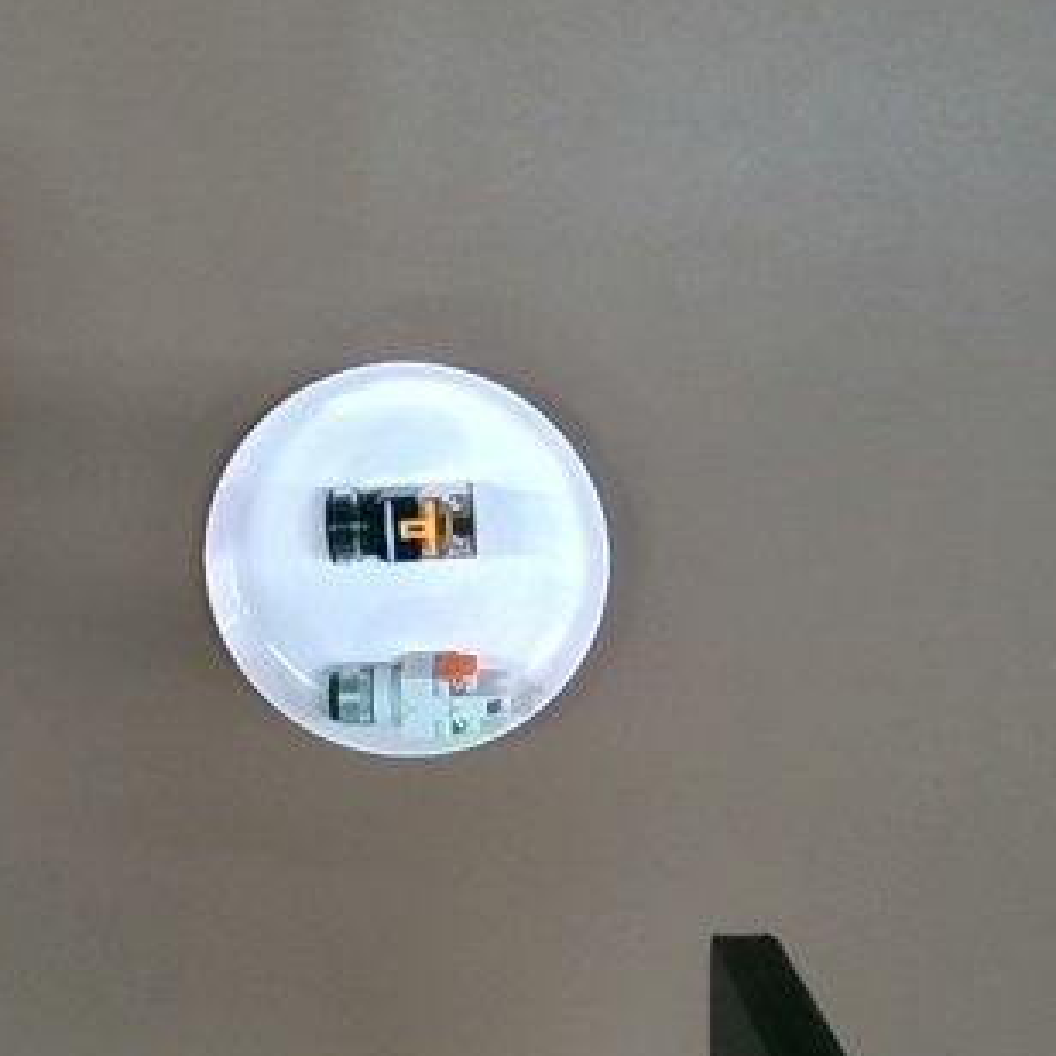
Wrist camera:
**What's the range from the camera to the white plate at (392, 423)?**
Depth: 606 mm.

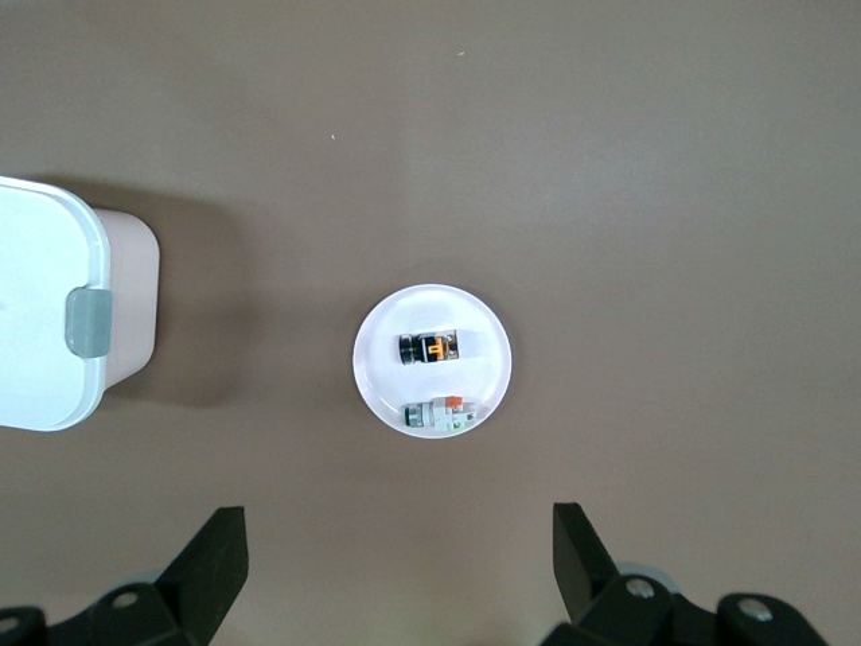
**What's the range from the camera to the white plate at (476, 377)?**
Depth: 618 mm.

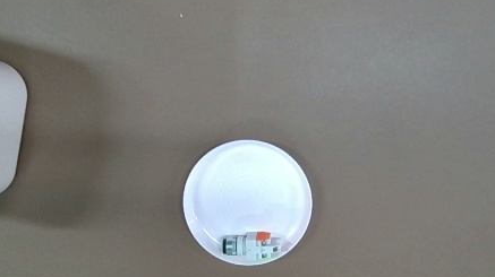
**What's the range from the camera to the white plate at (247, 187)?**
Depth: 636 mm.

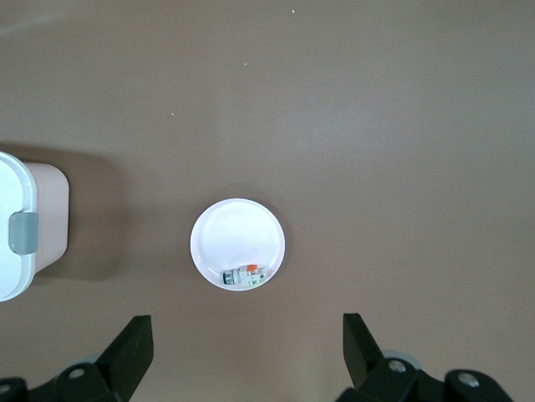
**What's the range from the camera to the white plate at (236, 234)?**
Depth: 639 mm.

